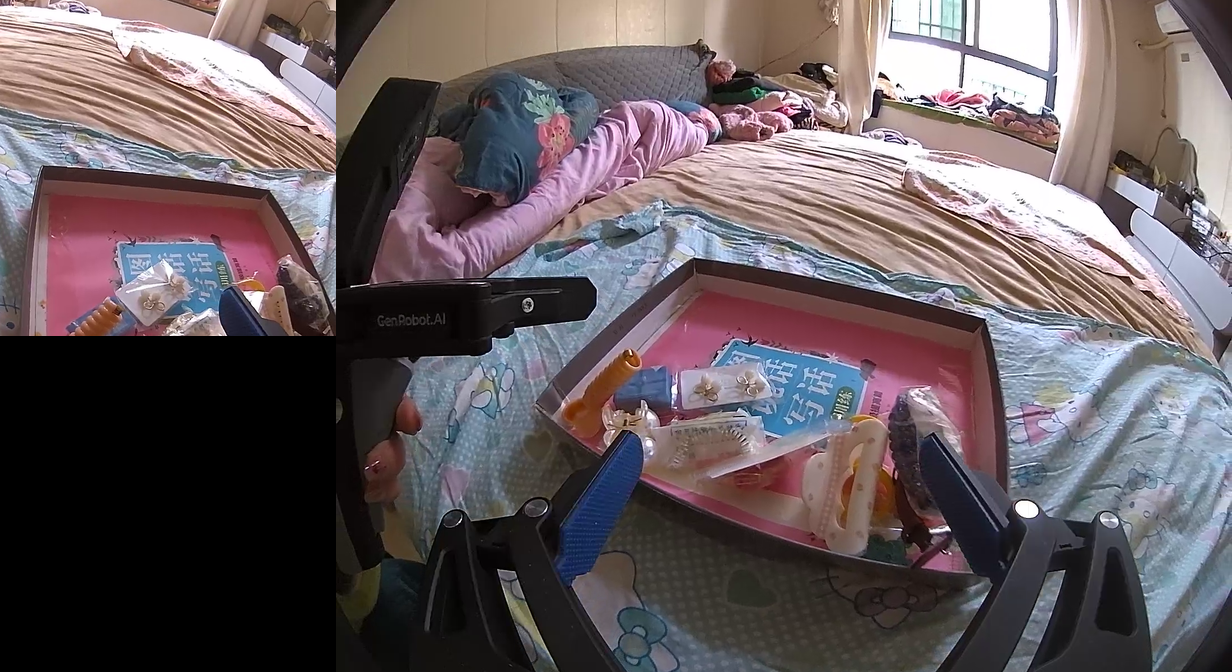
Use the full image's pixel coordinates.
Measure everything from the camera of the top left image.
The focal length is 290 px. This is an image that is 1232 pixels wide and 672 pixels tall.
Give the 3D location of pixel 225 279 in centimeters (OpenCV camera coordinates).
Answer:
(6.5, 11.3, 28.2)

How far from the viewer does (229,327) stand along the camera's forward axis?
0.333 feet

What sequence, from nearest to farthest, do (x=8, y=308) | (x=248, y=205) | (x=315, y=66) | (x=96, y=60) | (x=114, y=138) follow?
(x=8, y=308), (x=248, y=205), (x=114, y=138), (x=96, y=60), (x=315, y=66)

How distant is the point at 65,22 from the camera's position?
1.11 m

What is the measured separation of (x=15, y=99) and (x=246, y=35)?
8.892ft

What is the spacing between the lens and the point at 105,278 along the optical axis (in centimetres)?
23.6

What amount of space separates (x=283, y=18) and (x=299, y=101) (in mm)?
2023

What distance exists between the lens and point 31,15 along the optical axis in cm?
114.8

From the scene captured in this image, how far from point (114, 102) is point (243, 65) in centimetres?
101.0

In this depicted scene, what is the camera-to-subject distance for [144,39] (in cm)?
112.2

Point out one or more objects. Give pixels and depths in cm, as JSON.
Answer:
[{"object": "matt cardboard tray", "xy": [151, 178], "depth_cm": 32.4}, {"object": "glossy pink paper liner", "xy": [82, 242], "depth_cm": 25.8}]

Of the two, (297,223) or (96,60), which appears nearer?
(297,223)

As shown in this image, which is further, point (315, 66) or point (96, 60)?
point (315, 66)

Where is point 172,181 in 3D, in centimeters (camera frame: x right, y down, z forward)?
(0.5, 1.5, 33.6)

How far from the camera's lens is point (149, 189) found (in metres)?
0.33

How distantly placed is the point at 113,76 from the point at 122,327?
59.1cm

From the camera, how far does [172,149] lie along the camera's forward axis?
0.46 m

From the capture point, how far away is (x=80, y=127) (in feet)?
1.37
